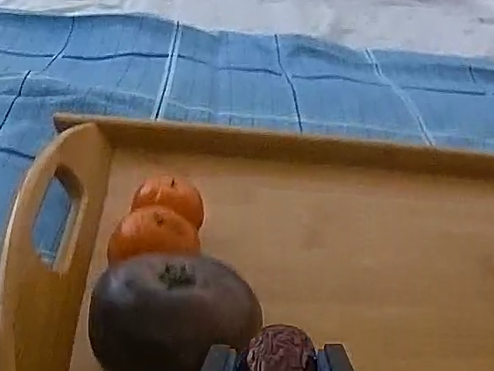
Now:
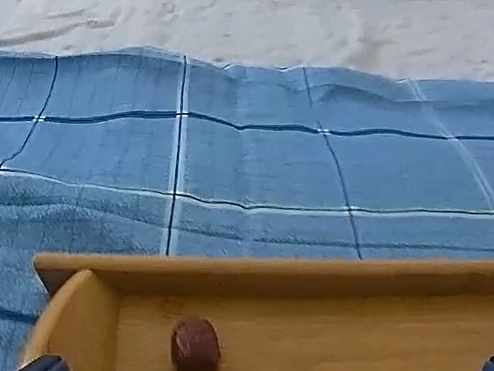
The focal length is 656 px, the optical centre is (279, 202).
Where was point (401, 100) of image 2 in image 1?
[355, 61]
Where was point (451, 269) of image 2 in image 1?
[370, 144]
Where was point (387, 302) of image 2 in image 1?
[318, 163]
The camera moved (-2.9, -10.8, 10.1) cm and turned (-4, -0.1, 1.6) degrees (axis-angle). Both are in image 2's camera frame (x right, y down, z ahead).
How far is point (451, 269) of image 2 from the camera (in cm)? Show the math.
In image 1: (370, 144)
Lens distortion: small
Corrected for the turn = (370, 144) rotated by (4, 0.1, -1.6) degrees = (370, 95)
Parallax in y = 95 − 269 = -174 px
Pixels from centre = 95 − 202 = -107 px
Depth = (focal length × move down − pixels from centre × move ahead) / parallax = (656 × (-10.8) − (-107) × 10.1) / (-174) = (-7084.8 − (-1080.7)) / (-174) = -6004.1 / (-174) = 34.5 cm
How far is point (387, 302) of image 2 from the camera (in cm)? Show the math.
In image 1: (318, 163)
Lens distortion: small
Corrected for the turn = (318, 163) rotated by (4, 0.1, -1.6) degrees = (318, 116)
Parallax in y = 116 − 302 = -186 px
Pixels from centre = 116 − 202 = -86 px
Depth = (focal length × move down − pixels from centre × move ahead) / parallax = (656 × (-10.8) − (-86) × 10.1) / (-186) = (-7084.8 − (-868.6)) / (-186) = -6216.2 / (-186) = 33.4 cm
